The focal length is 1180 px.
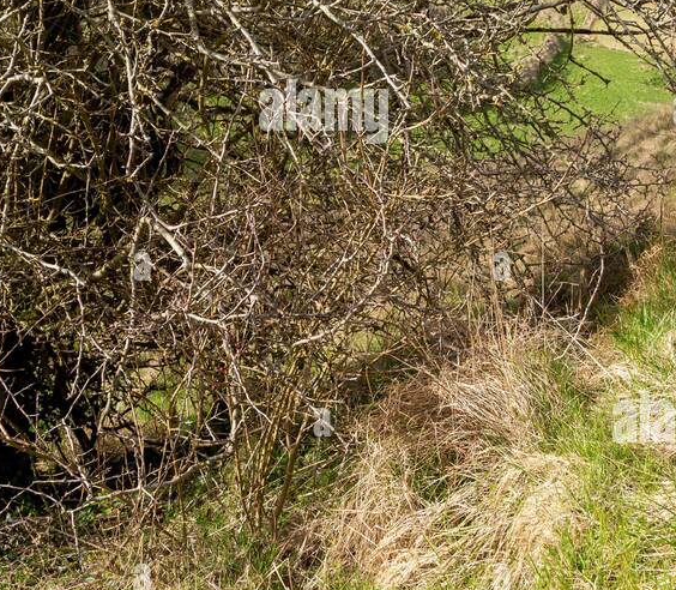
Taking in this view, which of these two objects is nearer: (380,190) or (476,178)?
(380,190)

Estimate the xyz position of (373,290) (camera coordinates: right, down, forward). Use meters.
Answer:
(0.12, -0.02, 3.94)

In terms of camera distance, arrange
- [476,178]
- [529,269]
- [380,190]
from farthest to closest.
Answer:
[529,269]
[476,178]
[380,190]

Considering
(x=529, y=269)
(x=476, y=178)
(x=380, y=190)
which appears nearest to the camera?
(x=380, y=190)

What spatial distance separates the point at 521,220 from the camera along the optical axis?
17.9ft

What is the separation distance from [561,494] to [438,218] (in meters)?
1.17

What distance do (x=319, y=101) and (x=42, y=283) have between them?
1.37 m

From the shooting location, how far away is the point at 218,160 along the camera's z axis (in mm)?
4330

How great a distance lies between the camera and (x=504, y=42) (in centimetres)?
494

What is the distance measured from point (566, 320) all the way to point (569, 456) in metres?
1.29

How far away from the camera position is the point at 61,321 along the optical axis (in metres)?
4.89

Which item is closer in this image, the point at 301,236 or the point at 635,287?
the point at 301,236

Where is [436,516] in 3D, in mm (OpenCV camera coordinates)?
(367, 813, 4505)

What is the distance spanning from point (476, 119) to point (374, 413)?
1500 mm

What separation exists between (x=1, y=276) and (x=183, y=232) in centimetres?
75

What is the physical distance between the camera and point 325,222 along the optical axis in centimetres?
449

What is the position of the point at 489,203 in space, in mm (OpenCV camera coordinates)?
(646, -394, 5022)

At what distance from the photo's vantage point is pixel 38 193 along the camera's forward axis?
4956mm

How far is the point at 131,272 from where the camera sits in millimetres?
4773

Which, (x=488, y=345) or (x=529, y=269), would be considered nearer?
(x=488, y=345)

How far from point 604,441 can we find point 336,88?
1638 mm

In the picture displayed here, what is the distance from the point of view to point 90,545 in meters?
4.95

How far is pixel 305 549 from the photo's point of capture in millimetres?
4766
